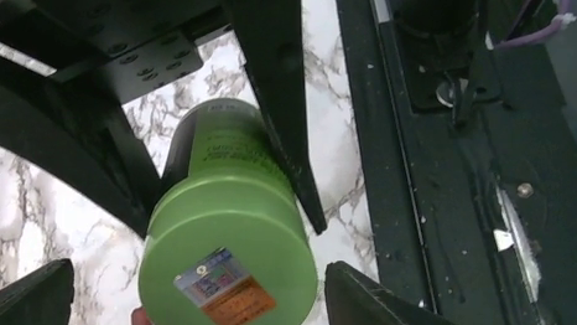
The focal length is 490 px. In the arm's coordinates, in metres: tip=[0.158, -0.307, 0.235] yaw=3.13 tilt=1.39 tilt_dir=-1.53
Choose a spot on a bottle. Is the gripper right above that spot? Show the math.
Bottle: pixel (228, 273)
Going straight down, the gripper lands at: (198, 275)
Error right in the picture: about 0.013 m
Error up in the picture: about -0.007 m
Picture right, in the arm's axes = (cos(yaw), sin(yaw)) = (cos(3.13), sin(3.13)) = (-1.000, 0.012)
Picture up, in the arm's axes = (-sin(yaw), cos(yaw)) = (-0.012, -1.000)
Move = error right * picture right + error up * picture up = 0.013 * (-1.000, 0.012) + (-0.007) * (-0.012, -1.000) = (-0.013, 0.007) m
Target = tip + move = (0.158, -0.307) + (-0.013, 0.007) = (0.145, -0.300) m
Distance to move = sqrt((-0.013)^2 + 0.007^2) = 0.015 m
Lined up (within 0.02 m)? 0.015 < 0.02, so yes
